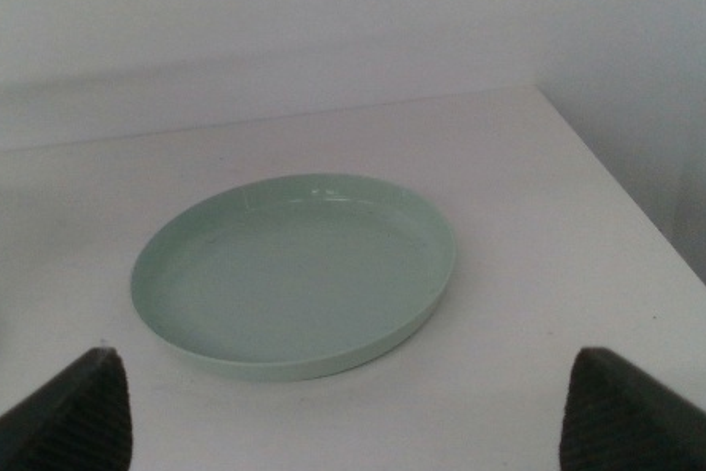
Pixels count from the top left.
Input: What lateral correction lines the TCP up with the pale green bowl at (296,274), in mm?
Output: Left by 15 millimetres
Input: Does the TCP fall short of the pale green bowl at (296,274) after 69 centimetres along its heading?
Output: No
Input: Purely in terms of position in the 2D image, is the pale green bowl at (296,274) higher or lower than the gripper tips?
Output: Higher
